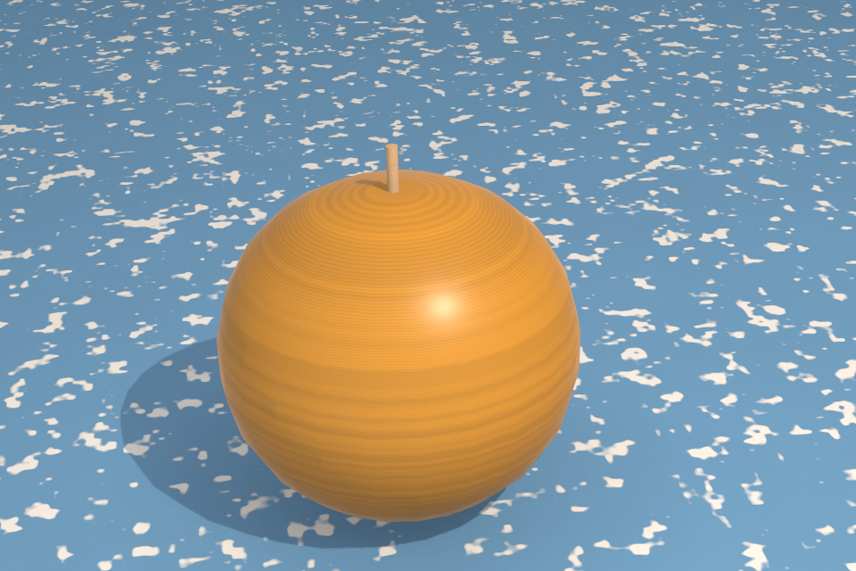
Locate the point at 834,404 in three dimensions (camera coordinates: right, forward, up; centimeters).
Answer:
(10.2, 37.9, -3.0)

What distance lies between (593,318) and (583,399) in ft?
0.14

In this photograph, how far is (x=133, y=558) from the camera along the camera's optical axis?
1.086 ft

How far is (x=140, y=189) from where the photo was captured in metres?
0.51

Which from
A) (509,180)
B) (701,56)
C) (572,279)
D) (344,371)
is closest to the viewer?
(344,371)

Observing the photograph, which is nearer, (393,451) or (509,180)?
(393,451)

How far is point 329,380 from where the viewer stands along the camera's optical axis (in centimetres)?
30.0

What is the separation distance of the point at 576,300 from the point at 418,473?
0.14m

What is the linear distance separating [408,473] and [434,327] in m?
0.03

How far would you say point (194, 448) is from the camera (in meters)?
0.37

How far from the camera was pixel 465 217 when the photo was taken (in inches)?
12.36

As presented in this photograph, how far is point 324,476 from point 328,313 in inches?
1.40

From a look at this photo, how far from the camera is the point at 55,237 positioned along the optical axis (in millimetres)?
479

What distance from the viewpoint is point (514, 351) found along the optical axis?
30.5 centimetres

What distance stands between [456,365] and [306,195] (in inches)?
2.27

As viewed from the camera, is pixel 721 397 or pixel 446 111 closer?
pixel 721 397

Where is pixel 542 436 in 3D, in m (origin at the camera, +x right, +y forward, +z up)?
(0.024, 0.320, -0.032)

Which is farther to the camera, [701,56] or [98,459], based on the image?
[701,56]

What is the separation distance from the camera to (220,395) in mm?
391

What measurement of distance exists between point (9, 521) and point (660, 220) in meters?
0.23

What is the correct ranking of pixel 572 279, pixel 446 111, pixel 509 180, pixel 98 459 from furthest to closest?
pixel 446 111 → pixel 509 180 → pixel 572 279 → pixel 98 459

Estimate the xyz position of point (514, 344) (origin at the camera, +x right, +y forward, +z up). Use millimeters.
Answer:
(18, 305, -12)

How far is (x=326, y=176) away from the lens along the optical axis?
518mm
